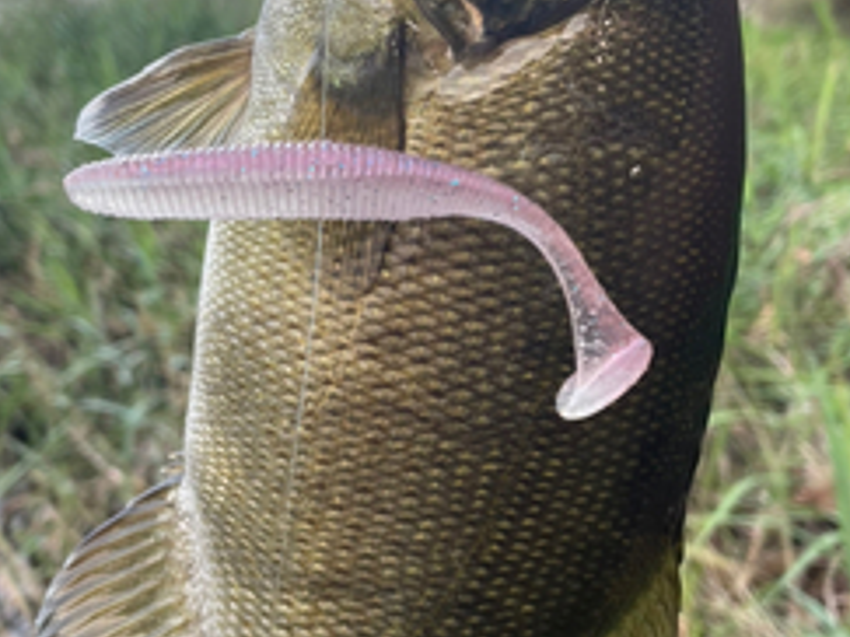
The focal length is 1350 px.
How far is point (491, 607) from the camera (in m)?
0.322
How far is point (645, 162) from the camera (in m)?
0.303
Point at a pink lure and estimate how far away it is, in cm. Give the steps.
Pixel: (372, 201)
Edges: (71, 173), (645, 341)
Size in pixels = sqrt((645 - 71)^2 + (341 - 173)^2) = 598 px
Physical size: about 10.5 cm
Distance from the camera = focal length * physical size / size in pixels = 1350 * 10.5 / 598 = 23.7 cm
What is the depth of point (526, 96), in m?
0.309
